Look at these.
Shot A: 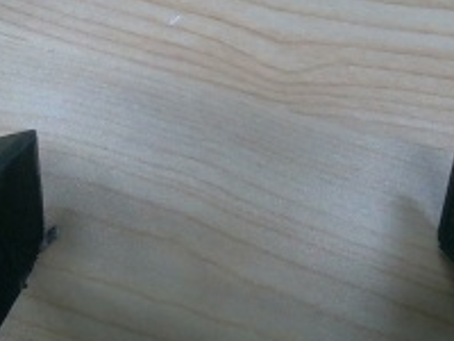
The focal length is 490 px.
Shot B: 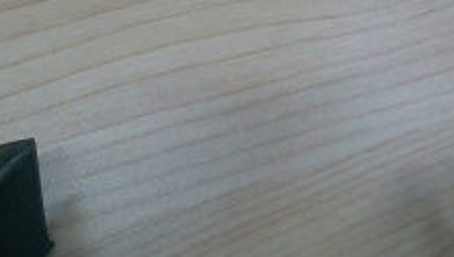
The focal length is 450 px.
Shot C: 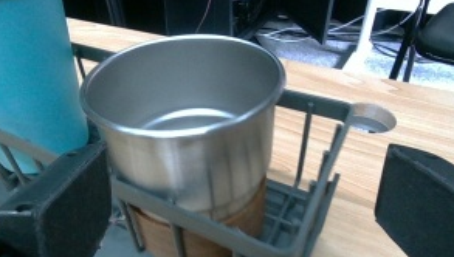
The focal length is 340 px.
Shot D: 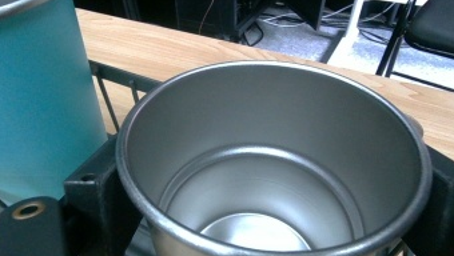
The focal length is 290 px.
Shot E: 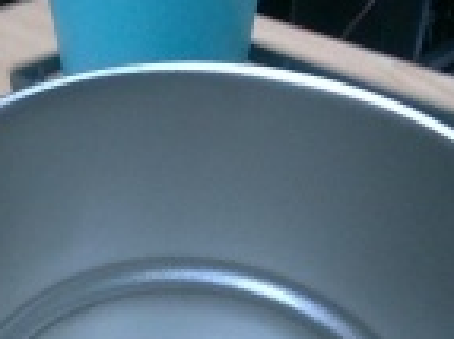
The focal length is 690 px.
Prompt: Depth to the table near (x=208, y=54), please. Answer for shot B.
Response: Roughly 11.6 centimeters.

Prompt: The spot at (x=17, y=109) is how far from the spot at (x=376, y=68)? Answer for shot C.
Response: Close to 171.4 centimeters.

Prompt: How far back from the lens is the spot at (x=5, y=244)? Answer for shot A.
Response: It's roughly 7.4 centimeters from the lens.

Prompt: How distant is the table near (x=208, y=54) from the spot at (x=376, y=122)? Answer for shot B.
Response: Around 4.5 centimeters, point to point.

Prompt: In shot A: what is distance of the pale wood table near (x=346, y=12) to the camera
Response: Estimated at 12.9 centimeters.

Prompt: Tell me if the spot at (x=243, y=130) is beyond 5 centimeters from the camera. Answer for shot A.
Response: yes

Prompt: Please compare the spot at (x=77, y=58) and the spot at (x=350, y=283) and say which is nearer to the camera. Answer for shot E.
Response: Looks like the spot at (x=350, y=283).

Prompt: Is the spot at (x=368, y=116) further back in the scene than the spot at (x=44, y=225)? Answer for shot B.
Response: yes

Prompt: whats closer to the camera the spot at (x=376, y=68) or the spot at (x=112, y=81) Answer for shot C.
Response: The spot at (x=112, y=81) sits closer.

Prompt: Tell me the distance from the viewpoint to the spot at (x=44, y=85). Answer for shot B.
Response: It's about 10.9 centimeters away.

